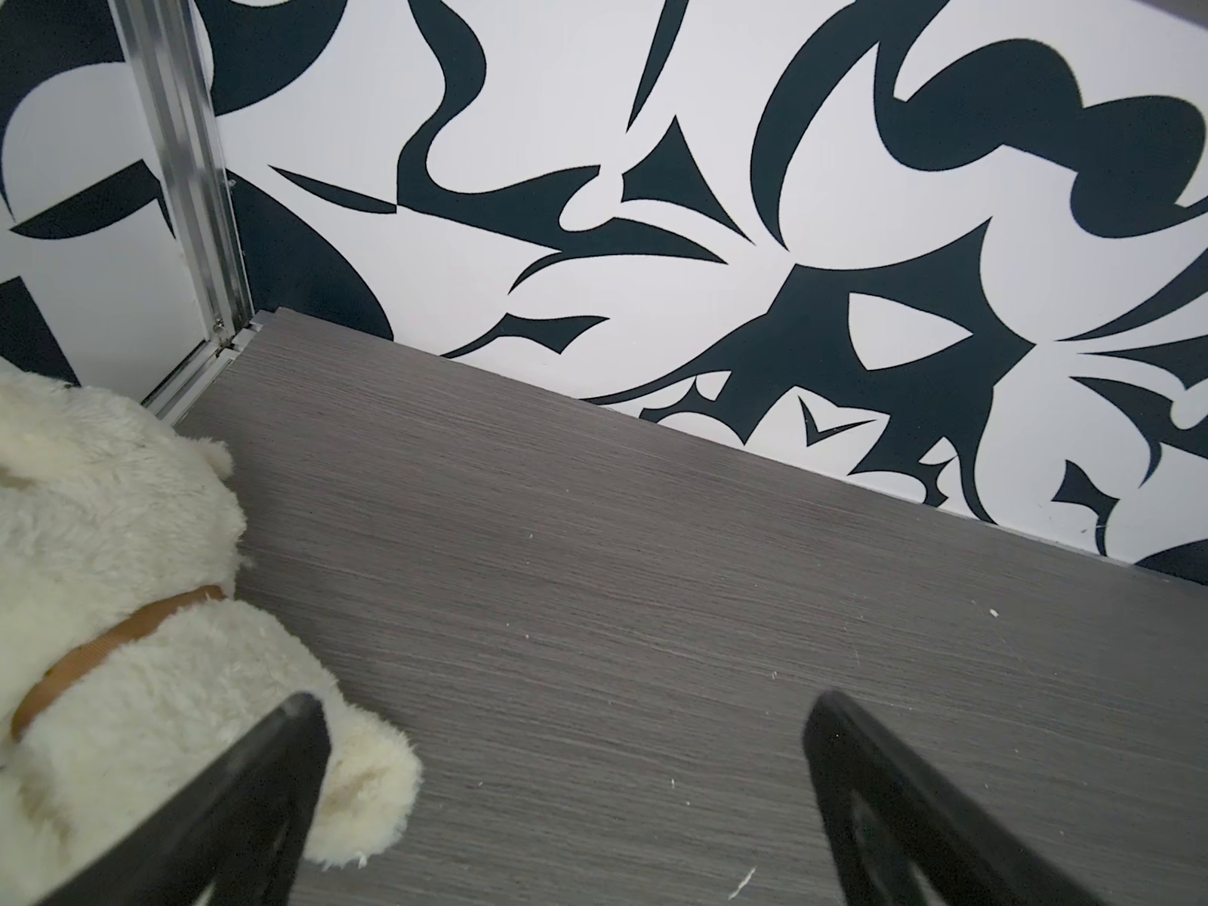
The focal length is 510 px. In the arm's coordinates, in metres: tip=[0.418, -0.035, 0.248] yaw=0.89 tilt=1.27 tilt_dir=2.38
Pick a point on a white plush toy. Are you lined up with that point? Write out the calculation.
White plush toy: pixel (2, 564)
Going straight down, the gripper lands at: (435, 889)
Error right in the image ≈ -0.188 m
Error up in the image ≈ 0.074 m
Image right, in the arm's axes = (cos(yaw), sin(yaw)) = (cos(0.89), sin(0.89)) = (0.629, 0.777)
Image up, in the arm's axes = (-sin(yaw), cos(yaw)) = (-0.777, 0.629)
Move = error right × image right + error up × image up = -0.188 × (0.629, 0.777) + 0.074 × (-0.777, 0.629) = (-0.176, -0.100) m
Target = tip + move = (0.418, -0.035) + (-0.176, -0.100) = (0.242, -0.135) m
Distance to move = √((-0.176)² + (-0.100)²) = 0.202 m
Lined up (within 0.02 m)? 0.202 ≥ 0.02, so no
